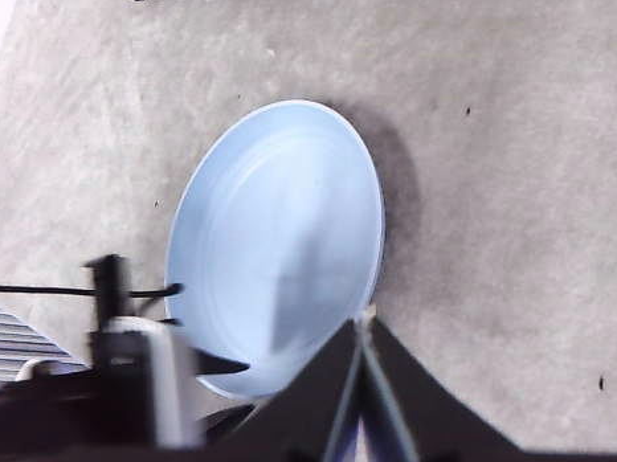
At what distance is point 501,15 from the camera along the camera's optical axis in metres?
0.345

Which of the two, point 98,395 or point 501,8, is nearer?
point 98,395

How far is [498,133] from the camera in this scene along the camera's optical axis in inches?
12.99

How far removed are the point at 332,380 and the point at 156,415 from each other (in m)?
0.205

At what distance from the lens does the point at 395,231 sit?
36.4 cm

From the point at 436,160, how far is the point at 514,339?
0.382ft

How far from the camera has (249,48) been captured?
503 millimetres

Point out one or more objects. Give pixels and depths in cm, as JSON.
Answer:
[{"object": "blue plate", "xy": [278, 233], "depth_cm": 43.2}]

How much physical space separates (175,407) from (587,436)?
189 millimetres

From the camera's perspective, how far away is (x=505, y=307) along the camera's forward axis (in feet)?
1.004

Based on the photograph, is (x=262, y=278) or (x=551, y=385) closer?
(x=551, y=385)

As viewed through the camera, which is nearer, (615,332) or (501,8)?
(615,332)

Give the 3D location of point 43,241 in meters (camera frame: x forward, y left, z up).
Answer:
(0.670, 0.281, -0.011)

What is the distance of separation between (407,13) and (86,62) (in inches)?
17.33

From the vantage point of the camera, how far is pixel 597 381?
0.882ft

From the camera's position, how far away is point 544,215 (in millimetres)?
302

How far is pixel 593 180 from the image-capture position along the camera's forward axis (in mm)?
288

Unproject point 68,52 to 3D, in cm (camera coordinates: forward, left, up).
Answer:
(73.8, 28.3, 21.3)
